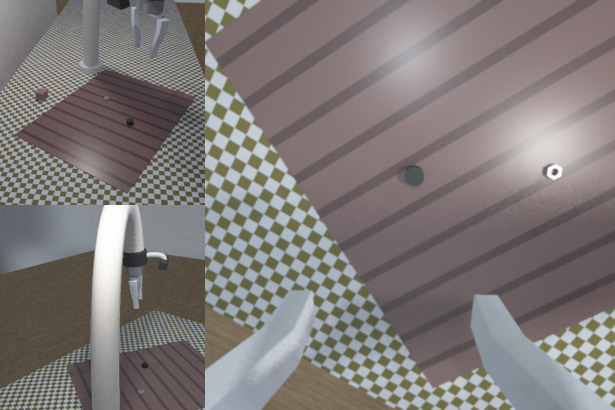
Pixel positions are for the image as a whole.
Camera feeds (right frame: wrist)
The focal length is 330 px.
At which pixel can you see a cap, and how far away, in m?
[414, 175], 0.323 m

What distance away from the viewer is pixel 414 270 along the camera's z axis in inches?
14.20

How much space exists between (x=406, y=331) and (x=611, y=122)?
30.6 centimetres

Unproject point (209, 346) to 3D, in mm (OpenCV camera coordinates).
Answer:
(-874, 616, 1370)

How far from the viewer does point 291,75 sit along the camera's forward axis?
31.0cm

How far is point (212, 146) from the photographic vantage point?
328 mm

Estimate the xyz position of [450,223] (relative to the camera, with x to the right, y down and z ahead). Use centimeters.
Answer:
(4.2, 2.0, 34.8)

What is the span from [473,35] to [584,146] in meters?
0.153

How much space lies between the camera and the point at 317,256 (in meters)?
0.358

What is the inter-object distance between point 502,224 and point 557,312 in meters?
0.124

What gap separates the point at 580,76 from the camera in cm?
31.4

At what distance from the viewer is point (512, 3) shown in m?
0.298

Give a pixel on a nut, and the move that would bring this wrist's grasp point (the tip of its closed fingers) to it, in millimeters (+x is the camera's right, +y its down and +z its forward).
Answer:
(556, 173), offset (152, -72, 205)

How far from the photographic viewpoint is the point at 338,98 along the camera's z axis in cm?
31.6

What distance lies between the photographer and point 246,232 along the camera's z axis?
0.350m

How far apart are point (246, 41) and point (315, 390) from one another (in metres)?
1.513
